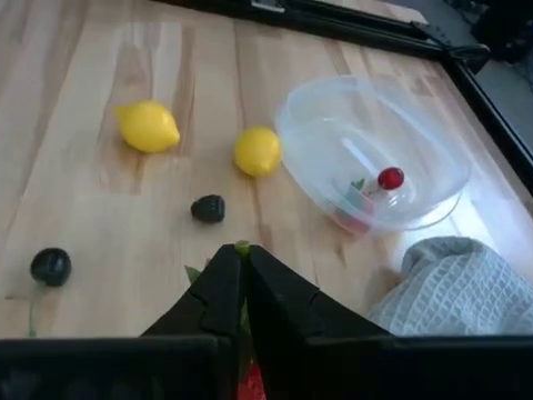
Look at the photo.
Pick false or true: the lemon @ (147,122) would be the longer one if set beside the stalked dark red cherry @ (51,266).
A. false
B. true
B
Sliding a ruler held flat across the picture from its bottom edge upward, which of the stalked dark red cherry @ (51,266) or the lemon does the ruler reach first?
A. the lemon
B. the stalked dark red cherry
B
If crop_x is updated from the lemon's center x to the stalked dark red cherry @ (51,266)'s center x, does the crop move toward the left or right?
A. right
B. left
B
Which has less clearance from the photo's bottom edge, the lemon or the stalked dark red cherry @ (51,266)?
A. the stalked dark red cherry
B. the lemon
A
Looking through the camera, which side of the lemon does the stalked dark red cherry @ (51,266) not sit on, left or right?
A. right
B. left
A
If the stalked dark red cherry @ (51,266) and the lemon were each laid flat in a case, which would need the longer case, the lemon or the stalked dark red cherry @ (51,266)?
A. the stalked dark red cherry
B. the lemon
B
